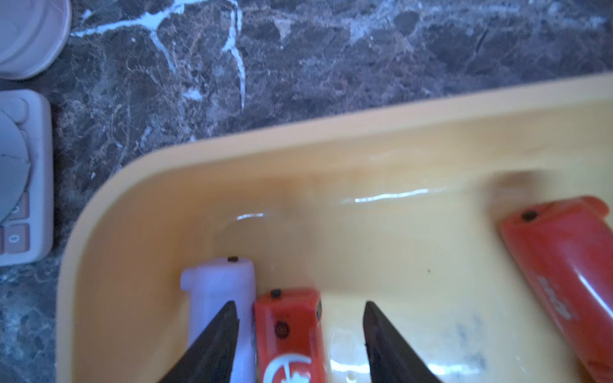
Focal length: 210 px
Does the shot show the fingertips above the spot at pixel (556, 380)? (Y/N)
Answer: Y
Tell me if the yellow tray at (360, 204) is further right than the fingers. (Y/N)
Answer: Y
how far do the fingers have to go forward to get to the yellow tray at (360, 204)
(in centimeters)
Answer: roughly 5.7 cm
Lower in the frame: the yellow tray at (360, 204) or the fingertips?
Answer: the fingertips
